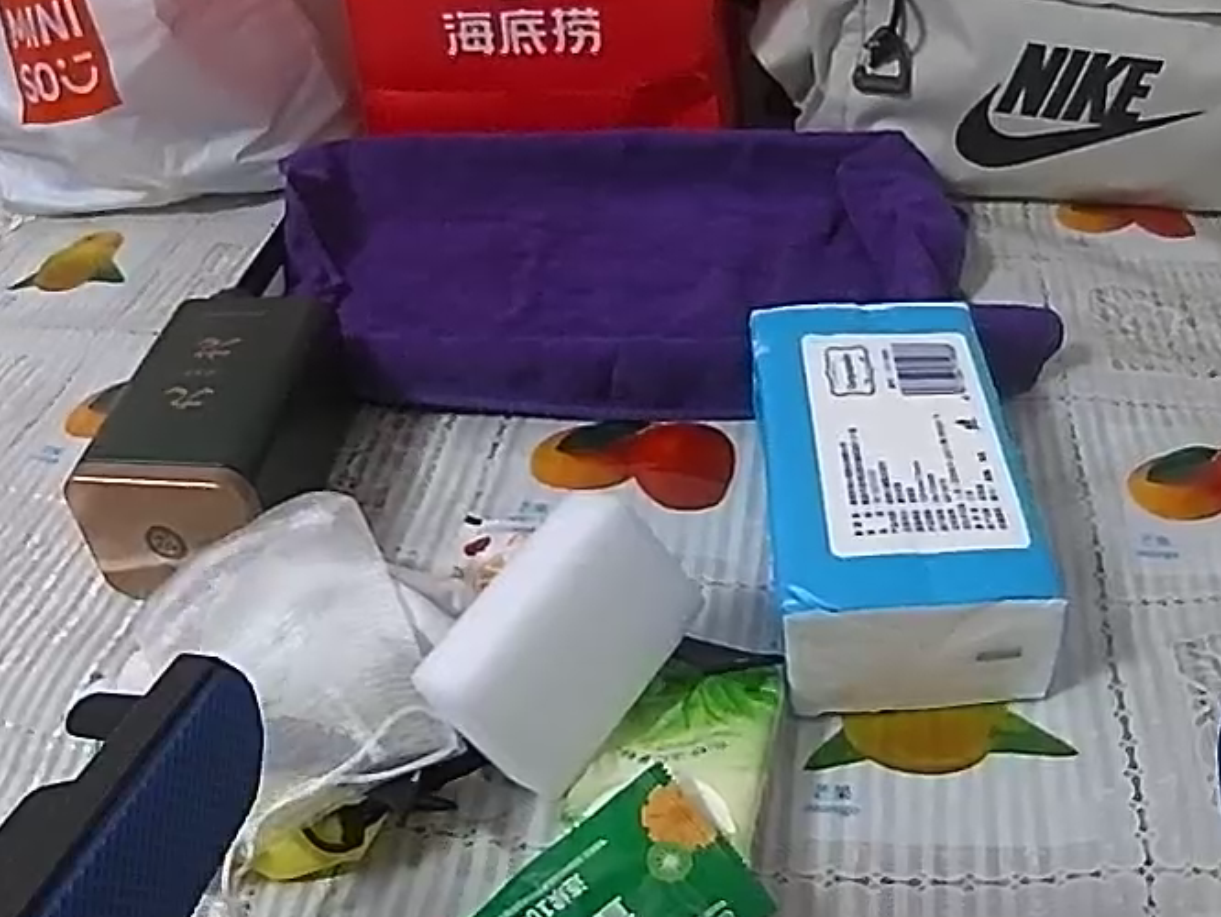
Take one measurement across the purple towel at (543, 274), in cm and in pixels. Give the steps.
Actual span ≈ 34.1 cm
Edge pixels: (286, 274), (959, 274)
Apparent span = 959 - 286 = 673 px
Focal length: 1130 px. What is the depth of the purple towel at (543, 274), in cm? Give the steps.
Depth = focal length × actual span / apparent span = 1130 × 34.1 / 673 = 57.3 cm
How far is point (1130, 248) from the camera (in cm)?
60.2
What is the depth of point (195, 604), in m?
0.33
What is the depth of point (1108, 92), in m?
0.60
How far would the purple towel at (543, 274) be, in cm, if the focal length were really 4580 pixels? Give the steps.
Depth = focal length × actual span / apparent span = 4580 × 34.1 / 673 = 232.1 cm
